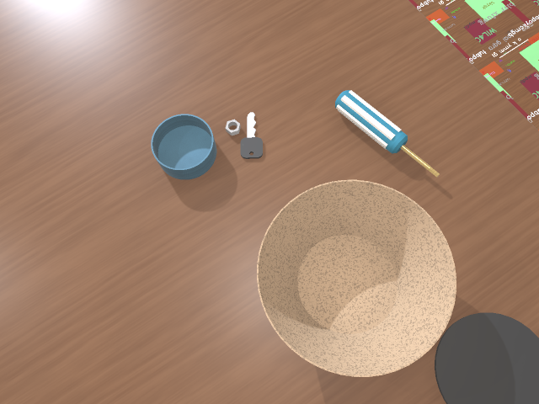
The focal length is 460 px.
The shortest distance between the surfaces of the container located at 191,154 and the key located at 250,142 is 2.3 centimetres.
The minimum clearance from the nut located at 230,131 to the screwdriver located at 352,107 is 9.3 centimetres.
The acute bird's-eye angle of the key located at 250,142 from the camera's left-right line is 90°.
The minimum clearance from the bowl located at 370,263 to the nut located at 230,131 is 11.0 centimetres.
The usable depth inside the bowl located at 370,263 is 5.0 centimetres.
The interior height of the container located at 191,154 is 1.9 centimetres.
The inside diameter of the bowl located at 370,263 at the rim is 14.6 centimetres.
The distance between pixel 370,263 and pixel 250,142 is 15.9 centimetres.
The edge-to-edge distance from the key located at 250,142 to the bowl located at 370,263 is 8.3 centimetres.
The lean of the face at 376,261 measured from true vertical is 90°.
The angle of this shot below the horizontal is 70°.
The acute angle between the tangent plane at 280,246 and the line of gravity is 32°.
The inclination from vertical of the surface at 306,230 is 33°.
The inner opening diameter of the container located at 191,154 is 5.4 centimetres.
